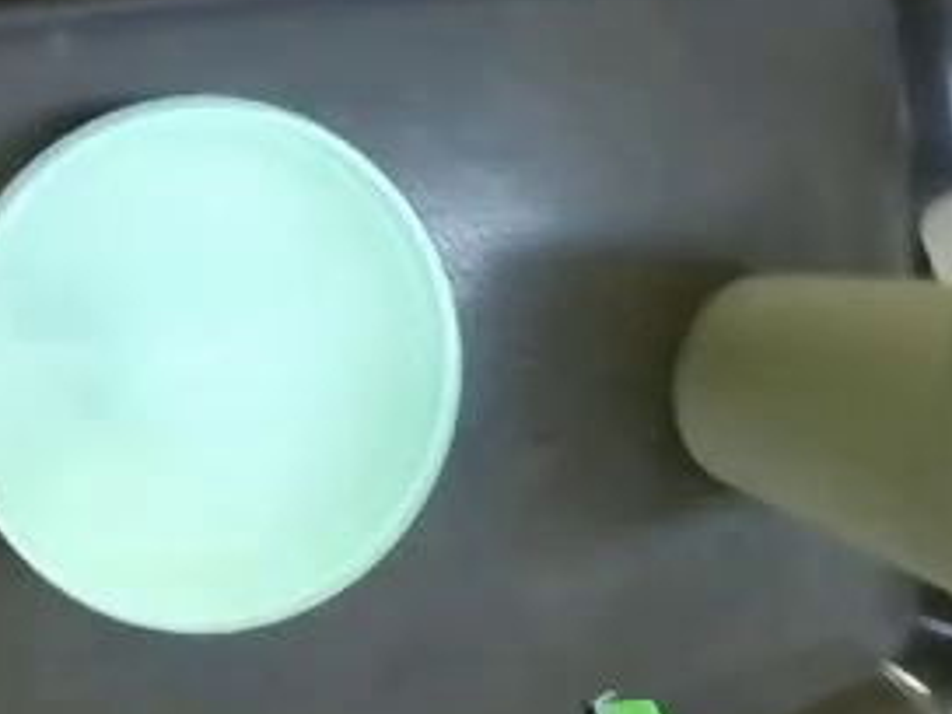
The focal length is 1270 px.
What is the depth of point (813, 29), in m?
0.381
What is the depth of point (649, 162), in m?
0.365
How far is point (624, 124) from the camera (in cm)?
36.1
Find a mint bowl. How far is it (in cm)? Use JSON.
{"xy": [201, 362], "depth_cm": 31.9}
